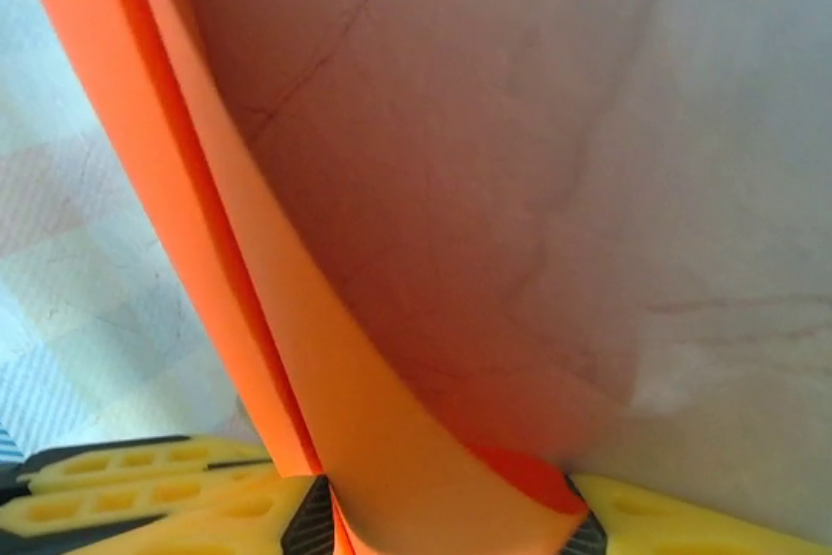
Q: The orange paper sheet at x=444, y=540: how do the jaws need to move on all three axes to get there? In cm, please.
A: 0.1 centimeters to the right, 0.9 centimeters down and 0.1 centimeters forward.
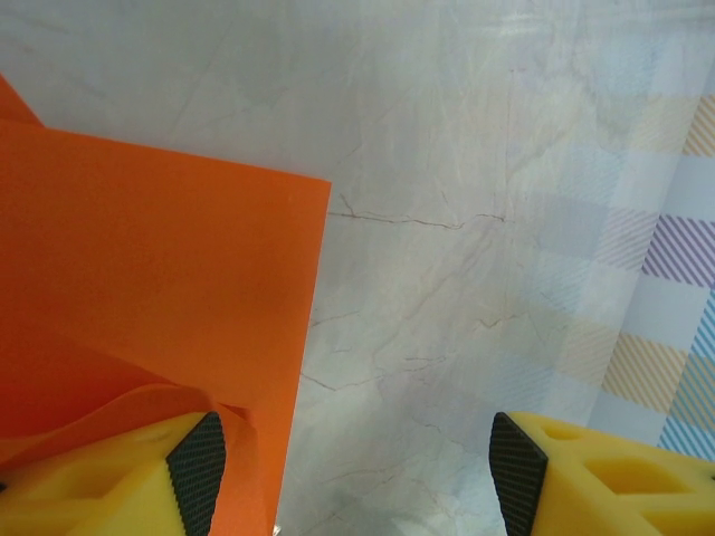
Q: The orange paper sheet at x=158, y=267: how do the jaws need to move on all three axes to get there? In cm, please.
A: 3.5 centimeters to the left, 3.9 centimeters up and 0.1 centimeters forward.
